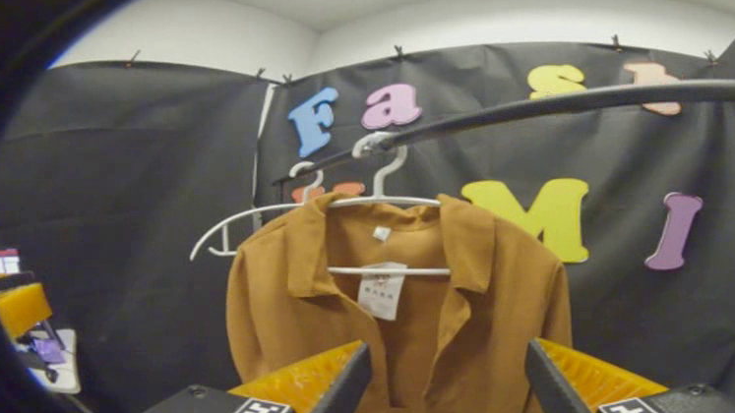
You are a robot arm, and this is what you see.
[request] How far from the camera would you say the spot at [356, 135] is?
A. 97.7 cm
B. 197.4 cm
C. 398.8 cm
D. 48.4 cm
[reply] A.
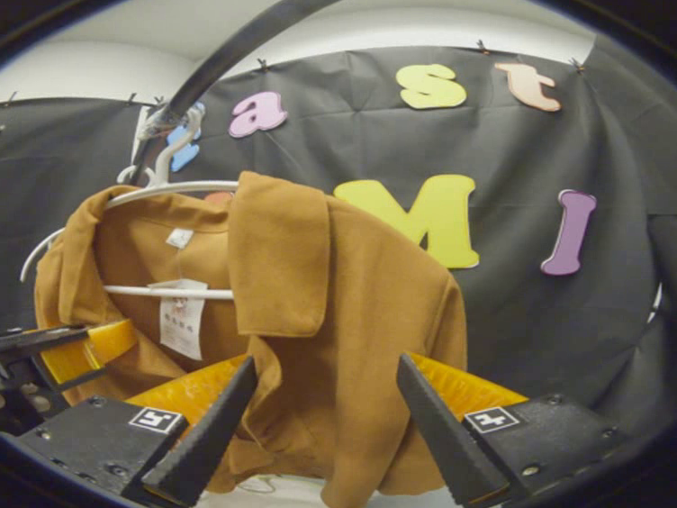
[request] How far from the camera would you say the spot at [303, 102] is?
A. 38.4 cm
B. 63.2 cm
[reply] B.
